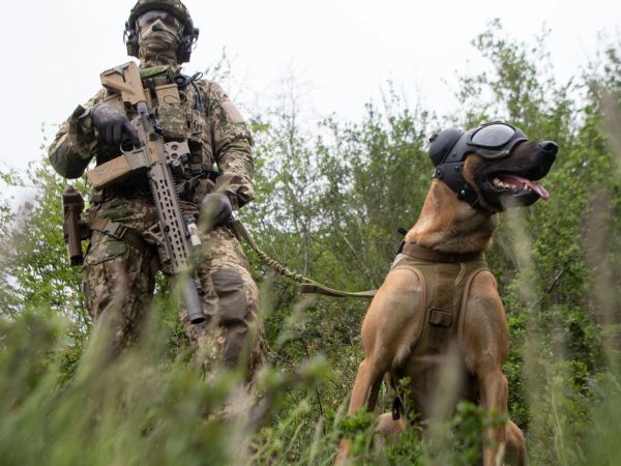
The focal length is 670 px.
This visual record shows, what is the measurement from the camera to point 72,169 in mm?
3751

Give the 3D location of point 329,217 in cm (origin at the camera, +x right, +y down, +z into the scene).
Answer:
(25, -19, 871)

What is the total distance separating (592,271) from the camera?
0.92m

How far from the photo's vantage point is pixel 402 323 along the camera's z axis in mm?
2885

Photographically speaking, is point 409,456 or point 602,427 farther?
point 409,456

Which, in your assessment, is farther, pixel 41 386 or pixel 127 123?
pixel 127 123

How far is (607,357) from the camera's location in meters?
0.82

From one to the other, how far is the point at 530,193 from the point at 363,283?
528 centimetres

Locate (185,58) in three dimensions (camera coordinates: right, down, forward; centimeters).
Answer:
(-80, -112, 430)

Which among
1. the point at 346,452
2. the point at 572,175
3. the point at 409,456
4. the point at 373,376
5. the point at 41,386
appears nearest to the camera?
the point at 41,386

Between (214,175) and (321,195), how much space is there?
4815 millimetres

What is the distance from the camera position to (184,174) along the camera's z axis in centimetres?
375

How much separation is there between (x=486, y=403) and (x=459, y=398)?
0.12 m

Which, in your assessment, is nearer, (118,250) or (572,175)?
(118,250)

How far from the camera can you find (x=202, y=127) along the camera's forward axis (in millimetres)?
3945

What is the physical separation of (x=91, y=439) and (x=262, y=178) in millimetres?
7643

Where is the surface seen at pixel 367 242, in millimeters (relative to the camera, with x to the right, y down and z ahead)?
(720, 123, 8477)

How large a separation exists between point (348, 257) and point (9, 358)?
25.6 ft

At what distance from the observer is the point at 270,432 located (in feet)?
4.01

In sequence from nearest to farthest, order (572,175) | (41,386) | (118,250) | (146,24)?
(41,386), (118,250), (146,24), (572,175)

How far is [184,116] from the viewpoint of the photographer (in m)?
3.87

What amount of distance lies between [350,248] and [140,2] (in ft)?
15.6

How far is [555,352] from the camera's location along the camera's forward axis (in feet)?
3.06
